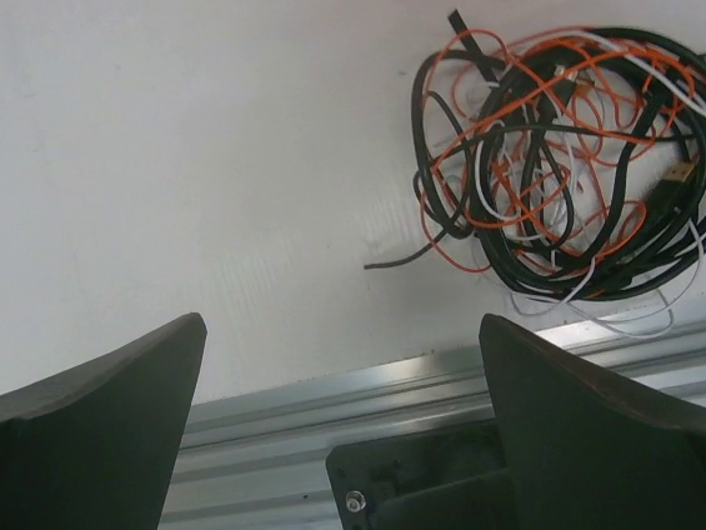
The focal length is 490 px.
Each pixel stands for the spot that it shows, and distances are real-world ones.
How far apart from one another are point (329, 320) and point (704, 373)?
0.241 meters

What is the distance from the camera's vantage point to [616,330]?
31.4 cm

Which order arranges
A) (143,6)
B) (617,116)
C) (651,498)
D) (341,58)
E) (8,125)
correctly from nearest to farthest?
1. (651,498)
2. (617,116)
3. (341,58)
4. (143,6)
5. (8,125)

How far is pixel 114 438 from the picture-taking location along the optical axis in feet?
0.304

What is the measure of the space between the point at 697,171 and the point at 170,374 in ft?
0.923

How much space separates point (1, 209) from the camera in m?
0.399

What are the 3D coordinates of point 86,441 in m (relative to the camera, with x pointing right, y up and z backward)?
(-0.046, -0.030, -0.082)

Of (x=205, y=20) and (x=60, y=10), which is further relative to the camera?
(x=60, y=10)

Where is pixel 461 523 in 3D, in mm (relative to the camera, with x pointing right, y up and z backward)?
(44, -103, -197)

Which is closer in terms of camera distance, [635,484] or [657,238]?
[635,484]

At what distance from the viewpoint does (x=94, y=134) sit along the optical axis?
376 mm

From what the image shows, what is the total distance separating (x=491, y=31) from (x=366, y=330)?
209mm

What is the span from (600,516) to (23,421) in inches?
3.54

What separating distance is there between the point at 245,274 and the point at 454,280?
14.8 cm

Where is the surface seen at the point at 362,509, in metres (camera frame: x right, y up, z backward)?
(0.007, -0.168, -0.339)

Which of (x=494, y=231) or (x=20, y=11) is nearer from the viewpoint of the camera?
(x=494, y=231)

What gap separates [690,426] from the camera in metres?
0.063

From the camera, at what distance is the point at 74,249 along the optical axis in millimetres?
386

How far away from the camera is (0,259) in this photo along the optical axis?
0.402m

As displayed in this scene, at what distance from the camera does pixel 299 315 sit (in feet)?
1.151

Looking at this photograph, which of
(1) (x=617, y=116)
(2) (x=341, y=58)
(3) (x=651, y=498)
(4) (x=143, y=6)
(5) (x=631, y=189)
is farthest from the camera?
(4) (x=143, y=6)

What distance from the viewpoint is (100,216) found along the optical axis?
0.379 metres

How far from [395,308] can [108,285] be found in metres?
0.228
